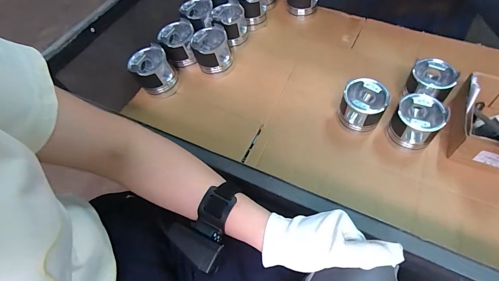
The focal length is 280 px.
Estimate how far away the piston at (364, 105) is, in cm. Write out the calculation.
Edge pixels: (364, 77), (364, 132)
Real size ≈ 12.7 cm
Size in pixels = 132 − 77 = 55 px
Distance = focal length × real size / size in pixels = 280 × 12.7 / 55 = 64.7 cm
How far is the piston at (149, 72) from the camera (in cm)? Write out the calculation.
Edge pixels: (141, 49), (167, 93)
Real size ≈ 13.6 cm
Size in pixels = √((167 − 141)² + (93 − 49)²) = 51 px
Distance = focal length × real size / size in pixels = 280 × 13.6 / 51 = 74.7 cm
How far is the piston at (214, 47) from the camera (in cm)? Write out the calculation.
Edge pixels: (205, 28), (218, 73)
Real size ≈ 13.0 cm
Size in pixels = √((218 − 205)² + (73 − 28)²) = 47 px
Distance = focal length × real size / size in pixels = 280 × 13.0 / 47 = 77.4 cm
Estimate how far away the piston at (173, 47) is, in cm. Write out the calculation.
Edge pixels: (179, 19), (179, 68)
Real size ≈ 13.7 cm
Size in pixels = 68 − 19 = 49 px
Distance = focal length × real size / size in pixels = 280 × 13.7 / 49 = 78.3 cm
